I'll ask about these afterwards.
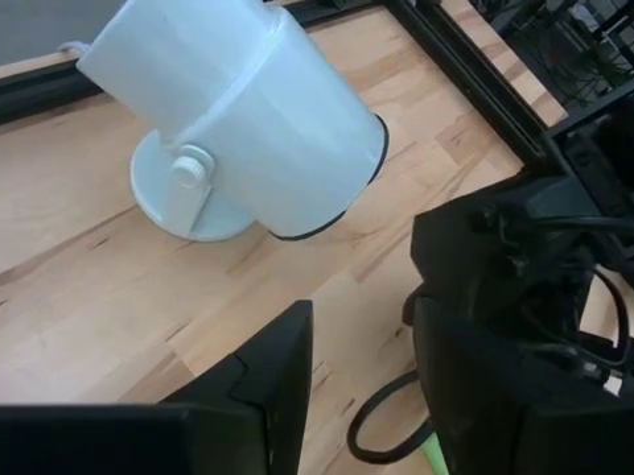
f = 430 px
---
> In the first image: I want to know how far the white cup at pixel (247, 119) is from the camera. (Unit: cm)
Approx. 21.5 cm.
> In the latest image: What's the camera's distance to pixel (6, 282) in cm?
Approx. 26.3 cm.
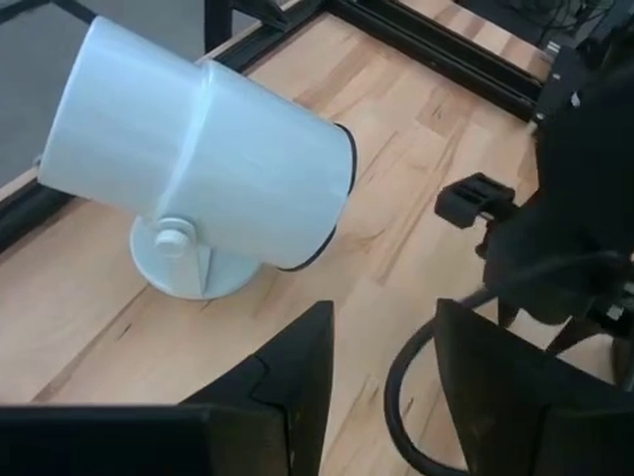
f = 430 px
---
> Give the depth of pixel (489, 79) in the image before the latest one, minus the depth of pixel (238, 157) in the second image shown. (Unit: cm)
34.4 cm.
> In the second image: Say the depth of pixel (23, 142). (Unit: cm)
Approx. 140.4 cm.
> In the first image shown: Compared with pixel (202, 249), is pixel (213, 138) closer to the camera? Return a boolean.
True
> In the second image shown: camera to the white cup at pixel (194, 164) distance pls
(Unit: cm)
Approx. 21.9 cm.
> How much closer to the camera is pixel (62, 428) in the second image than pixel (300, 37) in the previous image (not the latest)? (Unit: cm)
19.1 cm.
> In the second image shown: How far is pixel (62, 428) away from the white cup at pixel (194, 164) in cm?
Approx. 19.5 cm.
